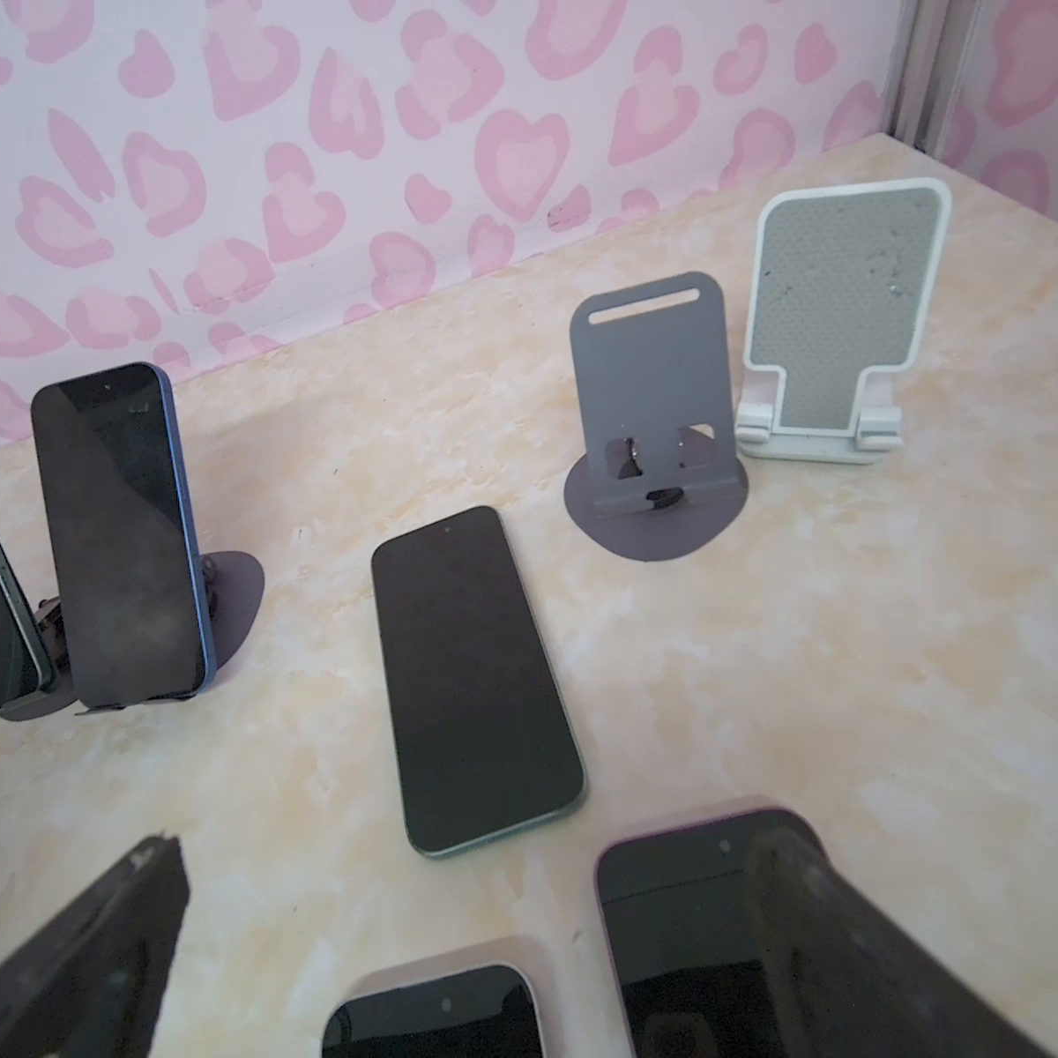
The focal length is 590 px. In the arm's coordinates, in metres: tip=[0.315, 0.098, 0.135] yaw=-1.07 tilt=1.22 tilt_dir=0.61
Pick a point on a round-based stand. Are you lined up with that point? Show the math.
Round-based stand: pixel (663, 534)
Where the gripper would land if it went straight down: (575, 987)
Gap right in the picture ≈ 0.065 m
Gap up in the picture ≈ 0.159 m
Picture right, in the arm's axes = (cos(yaw), sin(yaw)) = (cos(-1.07), sin(-1.07)) = (0.480, -0.877)
Picture up, in the arm's axes = (-sin(yaw), cos(yaw)) = (0.877, 0.480)
Move = gap right × picture right + gap up × picture up = 0.065 × (0.480, -0.877) + 0.159 × (0.877, 0.480) = (0.171, 0.019) m
New position = tip + move = (0.315, 0.098) + (0.171, 0.019) = (0.486, 0.117) m
Distance to move = √(0.171² + 0.019²) = 0.172 m
Lined up (within 0.02 m)? 0.172 ≥ 0.02, so no
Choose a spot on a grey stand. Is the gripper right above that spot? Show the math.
Grey stand: pixel (657, 482)
Where the gripper would land if it went straight down: (575, 987)
Gap right in the picture ≈ 0.063 m
Gap up in the picture ≈ 0.154 m
Picture right, in the arm's axes = (cos(yaw), sin(yaw)) = (cos(-1.07), sin(-1.07)) = (0.480, -0.877)
Picture up, in the arm's axes = (-sin(yaw), cos(yaw)) = (0.877, 0.480)
Move = gap right × picture right + gap up × picture up = 0.063 × (0.480, -0.877) + 0.154 × (0.877, 0.480) = (0.165, 0.019) m
New position = tip + move = (0.315, 0.098) + (0.165, 0.019) = (0.480, 0.117) m
Distance to move = √(0.165² + 0.019²) = 0.166 m
Lined up (within 0.02 m)? 0.166 ≥ 0.02, so no
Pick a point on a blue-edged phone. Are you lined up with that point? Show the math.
Blue-edged phone: pixel (105, 420)
Where the gripper would land if it went straight down: (575, 987)
Gap right in the picture ≈ -0.175 m
Gap up in the picture ≈ 0.198 m
Picture right, in the arm's axes = (cos(yaw), sin(yaw)) = (cos(-1.07), sin(-1.07)) = (0.480, -0.877)
Picture up, in the arm's axes = (-sin(yaw), cos(yaw)) = (0.877, 0.480)
Move = gap right × picture right + gap up × picture up = -0.175 × (0.480, -0.877) + 0.198 × (0.877, 0.480) = (0.090, 0.249) m
New position = tip + move = (0.315, 0.098) + (0.090, 0.249) = (0.405, 0.347) m
Distance to move = √(0.090² + 0.249²) = 0.265 m
Lined up (within 0.02 m)? 0.265 ≥ 0.02, so no
